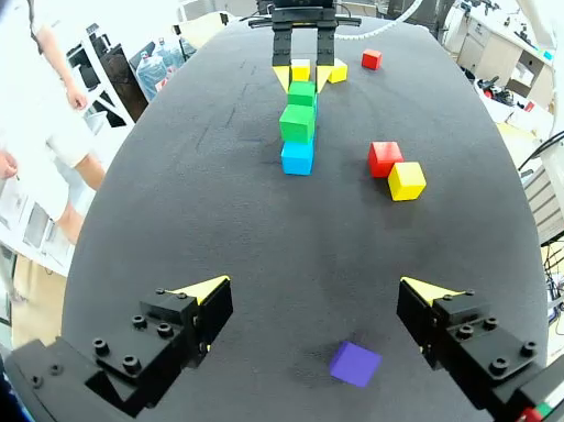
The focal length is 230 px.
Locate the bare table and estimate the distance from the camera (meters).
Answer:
[195,202], 0.262 meters

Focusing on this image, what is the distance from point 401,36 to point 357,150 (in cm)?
49.2

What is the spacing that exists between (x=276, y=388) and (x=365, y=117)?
34.5 cm

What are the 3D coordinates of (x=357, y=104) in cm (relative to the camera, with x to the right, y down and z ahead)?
(11.0, -15.9, 30.7)

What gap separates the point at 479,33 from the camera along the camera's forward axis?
2.893 ft

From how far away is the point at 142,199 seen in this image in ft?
0.906

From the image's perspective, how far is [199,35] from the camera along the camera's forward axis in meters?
1.234

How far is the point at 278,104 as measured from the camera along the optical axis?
32.5 centimetres

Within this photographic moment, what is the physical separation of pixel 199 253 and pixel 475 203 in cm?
32.7

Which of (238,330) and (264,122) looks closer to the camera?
(238,330)

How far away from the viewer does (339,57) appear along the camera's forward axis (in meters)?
0.384

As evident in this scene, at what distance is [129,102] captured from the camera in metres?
1.463

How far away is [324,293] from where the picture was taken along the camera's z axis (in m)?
0.198

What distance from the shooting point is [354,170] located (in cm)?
25.4

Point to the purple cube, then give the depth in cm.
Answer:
[355,364], 14.1 cm

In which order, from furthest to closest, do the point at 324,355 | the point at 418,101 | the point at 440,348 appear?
the point at 418,101 → the point at 324,355 → the point at 440,348

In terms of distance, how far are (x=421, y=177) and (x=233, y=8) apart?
355.1cm

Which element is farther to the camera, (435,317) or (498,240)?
(498,240)

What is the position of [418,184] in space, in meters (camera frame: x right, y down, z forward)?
(0.136, -0.026, 0.202)
